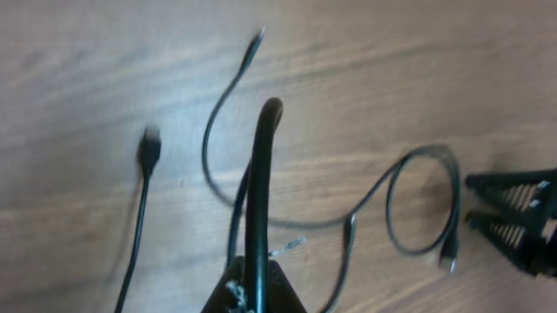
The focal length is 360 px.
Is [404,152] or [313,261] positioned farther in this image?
[404,152]

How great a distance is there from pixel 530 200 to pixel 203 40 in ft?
1.159

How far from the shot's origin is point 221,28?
341mm

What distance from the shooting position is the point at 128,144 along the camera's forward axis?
12.04 inches

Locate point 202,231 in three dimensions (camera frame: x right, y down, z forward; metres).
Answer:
(-0.072, 0.070, 0.330)

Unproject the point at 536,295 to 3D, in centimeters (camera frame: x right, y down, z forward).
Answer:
(35.7, 19.2, 50.8)

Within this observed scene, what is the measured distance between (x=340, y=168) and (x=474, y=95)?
22.4cm

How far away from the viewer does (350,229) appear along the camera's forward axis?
0.393 meters

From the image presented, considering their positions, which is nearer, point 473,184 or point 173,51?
point 173,51

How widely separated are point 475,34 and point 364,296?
36.3 cm

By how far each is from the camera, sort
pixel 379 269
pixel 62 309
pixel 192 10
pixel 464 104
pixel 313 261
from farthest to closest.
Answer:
pixel 464 104
pixel 379 269
pixel 313 261
pixel 192 10
pixel 62 309

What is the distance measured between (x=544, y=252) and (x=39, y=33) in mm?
516

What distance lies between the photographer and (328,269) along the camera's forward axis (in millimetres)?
382

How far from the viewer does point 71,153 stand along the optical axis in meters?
0.288

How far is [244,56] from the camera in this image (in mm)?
349

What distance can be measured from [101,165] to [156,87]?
83 mm

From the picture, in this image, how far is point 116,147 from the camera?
11.88 inches

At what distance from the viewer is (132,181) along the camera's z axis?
1.005 ft

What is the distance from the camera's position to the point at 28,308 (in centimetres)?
27.5

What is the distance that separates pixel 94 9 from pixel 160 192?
0.560 feet

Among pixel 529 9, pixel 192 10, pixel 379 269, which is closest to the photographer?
pixel 192 10

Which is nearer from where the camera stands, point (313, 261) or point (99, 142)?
point (99, 142)

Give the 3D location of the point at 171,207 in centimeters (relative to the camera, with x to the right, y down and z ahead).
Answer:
(-9.8, 4.7, 31.9)
